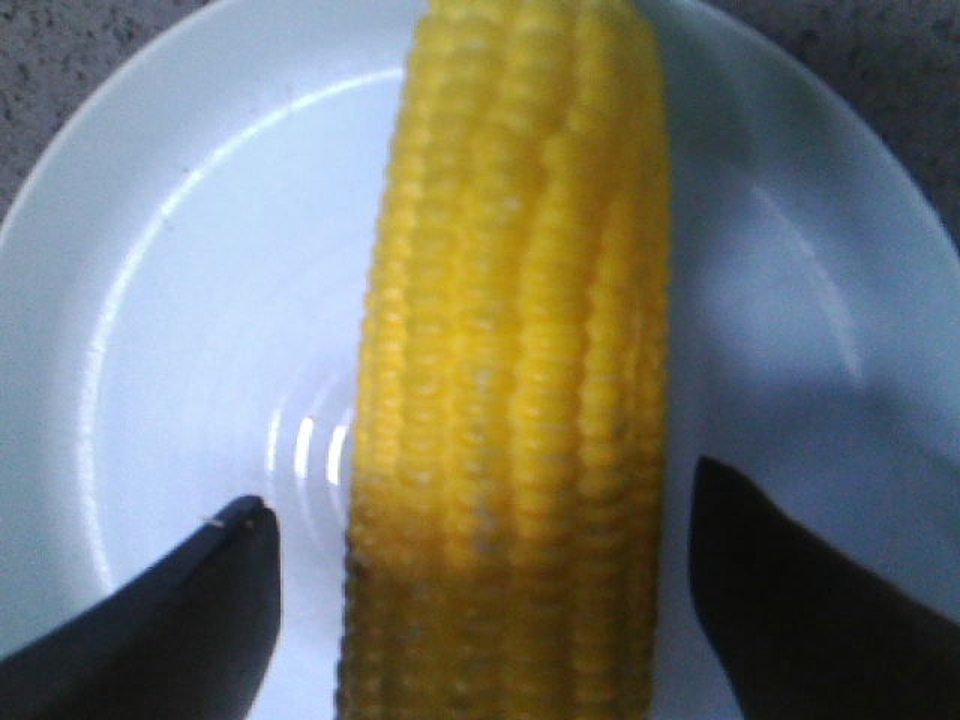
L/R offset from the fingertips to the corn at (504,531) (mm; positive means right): +1
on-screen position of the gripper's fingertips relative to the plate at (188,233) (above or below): below
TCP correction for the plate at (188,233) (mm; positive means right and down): [-61, -39]
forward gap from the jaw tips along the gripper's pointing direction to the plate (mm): 49
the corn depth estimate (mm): 95
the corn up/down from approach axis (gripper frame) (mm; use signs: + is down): -15
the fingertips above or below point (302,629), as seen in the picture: above
